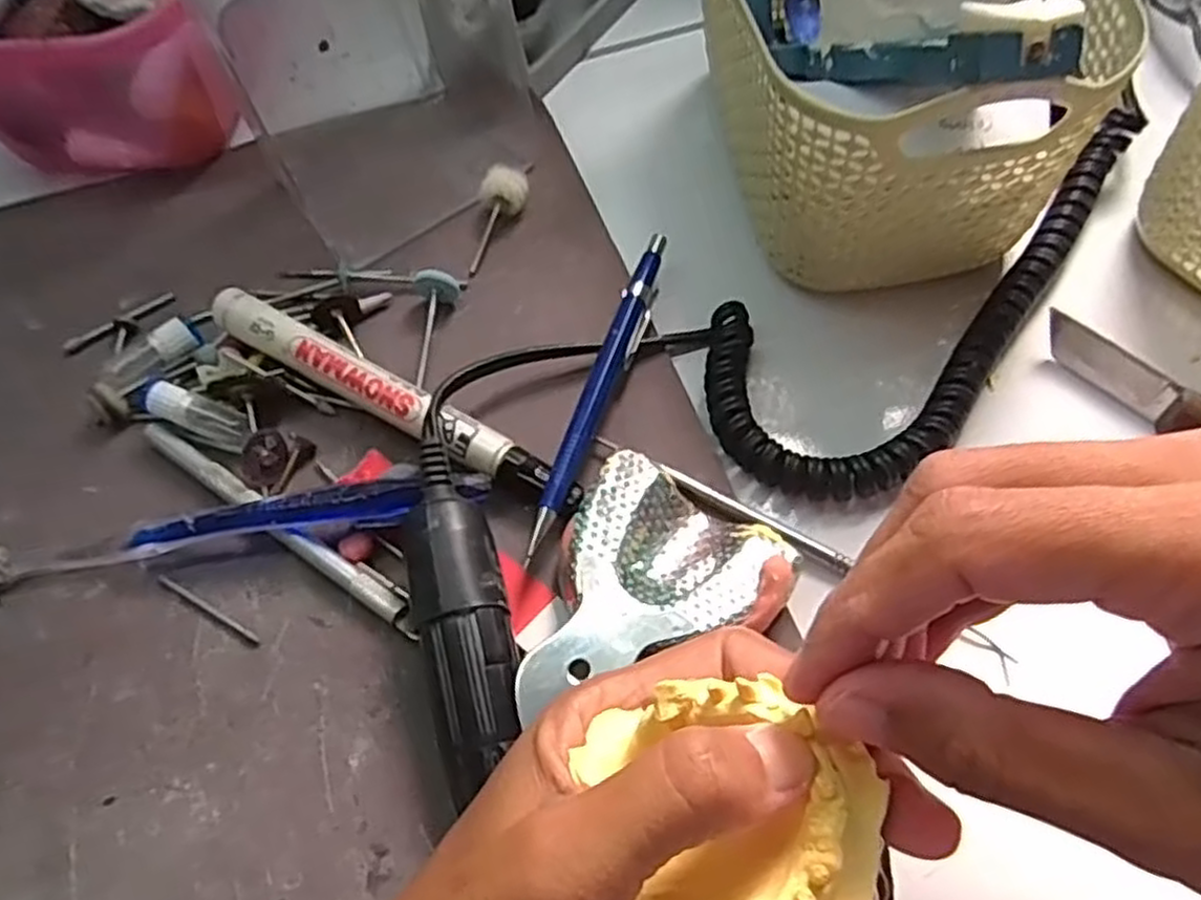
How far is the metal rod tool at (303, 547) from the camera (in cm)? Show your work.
Edge pixels: (147, 425), (406, 615)
True size parallel to the image plane ~ 10.6 cm
Size in pixels = sqrt((406 - 147)**2 + (615 - 425)**2) = 321 px
Focal length ~ 790 px
Distance from the camera = focal length * true size / size in pixels = 790 * 10.6 / 321 = 26.1 cm
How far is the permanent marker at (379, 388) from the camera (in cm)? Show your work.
Edge pixels: (212, 299), (543, 484)
True size parallel to the image plane ~ 12.9 cm
Size in pixels = sqrt((543 - 212)**2 + (484 - 299)**2) = 379 px
Distance from the camera = focal length * true size / size in pixels = 790 * 12.9 / 379 = 26.9 cm
